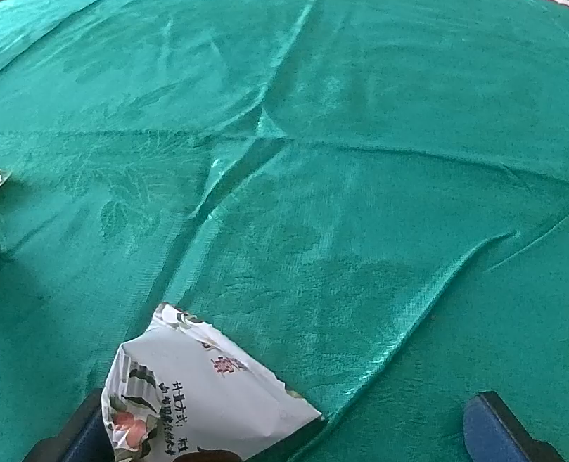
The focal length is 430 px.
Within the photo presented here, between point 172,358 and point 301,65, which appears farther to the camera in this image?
point 301,65

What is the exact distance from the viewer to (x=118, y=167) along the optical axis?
7.56 inches

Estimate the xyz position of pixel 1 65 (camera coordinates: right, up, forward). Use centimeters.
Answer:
(-24.4, 15.0, 29.8)

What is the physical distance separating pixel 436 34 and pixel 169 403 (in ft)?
0.999

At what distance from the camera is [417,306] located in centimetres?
13.9

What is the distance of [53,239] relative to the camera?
0.163 meters

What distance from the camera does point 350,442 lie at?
11.0cm

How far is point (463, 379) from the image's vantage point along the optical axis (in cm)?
12.1

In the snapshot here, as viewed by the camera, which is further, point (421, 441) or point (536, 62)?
point (536, 62)

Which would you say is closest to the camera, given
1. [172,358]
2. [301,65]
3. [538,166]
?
[172,358]

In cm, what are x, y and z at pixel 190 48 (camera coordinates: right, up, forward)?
(-6.5, 12.7, 27.6)

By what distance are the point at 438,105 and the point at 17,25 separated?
44.0 cm

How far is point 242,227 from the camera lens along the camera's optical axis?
0.165 m

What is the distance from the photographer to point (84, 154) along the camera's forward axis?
0.200 meters

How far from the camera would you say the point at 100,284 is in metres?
0.148

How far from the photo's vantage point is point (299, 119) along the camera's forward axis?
212mm

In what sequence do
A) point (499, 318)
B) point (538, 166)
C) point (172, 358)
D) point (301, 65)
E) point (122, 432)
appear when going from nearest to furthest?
point (122, 432) → point (172, 358) → point (499, 318) → point (538, 166) → point (301, 65)

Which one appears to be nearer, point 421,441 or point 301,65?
point 421,441

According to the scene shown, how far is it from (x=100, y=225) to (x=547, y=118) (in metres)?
0.249

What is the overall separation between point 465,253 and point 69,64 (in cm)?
29.1

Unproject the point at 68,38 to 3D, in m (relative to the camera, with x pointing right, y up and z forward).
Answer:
(-0.185, 0.171, 0.316)

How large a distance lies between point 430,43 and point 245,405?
0.891ft
